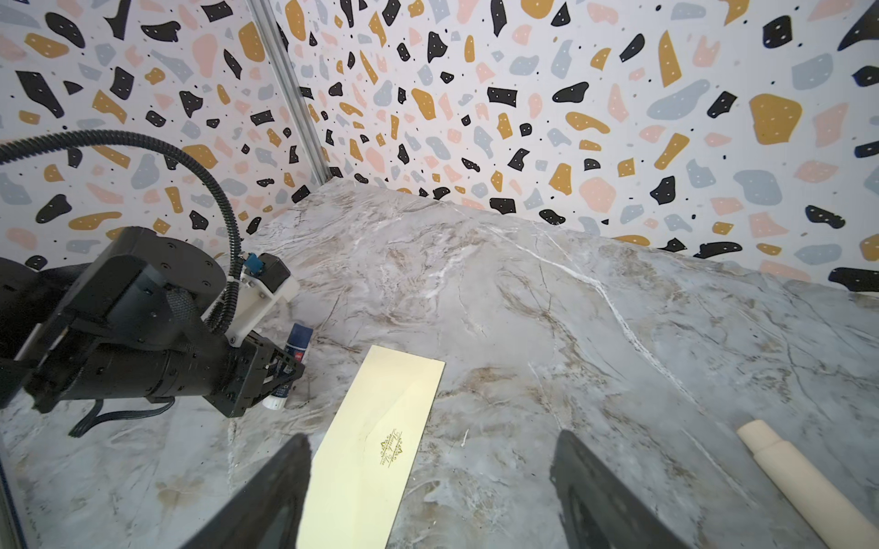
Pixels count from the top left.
depth of the blue glue stick located at (x=296, y=341):
15.4 inches
the blue glue stick located at (x=296, y=341) horizontal side vs hand:
left
